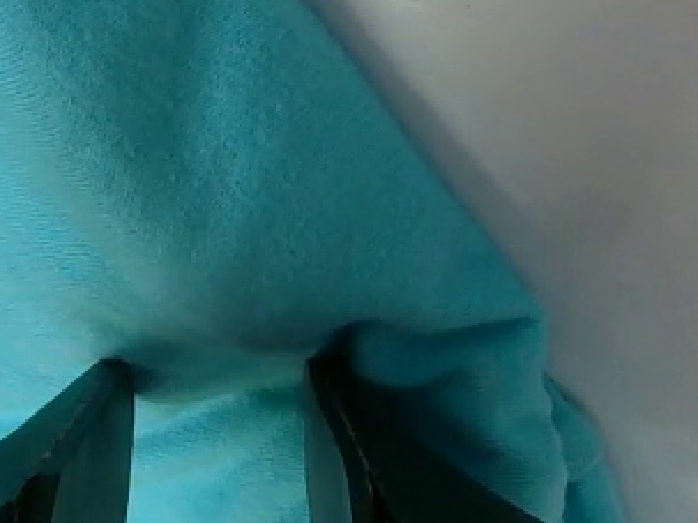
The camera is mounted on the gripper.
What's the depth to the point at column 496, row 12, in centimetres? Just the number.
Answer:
9.2
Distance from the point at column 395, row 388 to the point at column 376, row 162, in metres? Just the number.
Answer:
0.036
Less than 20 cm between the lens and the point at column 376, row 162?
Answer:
Yes
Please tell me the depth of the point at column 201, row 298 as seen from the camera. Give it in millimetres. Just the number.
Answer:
125
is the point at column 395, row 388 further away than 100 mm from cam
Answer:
Yes
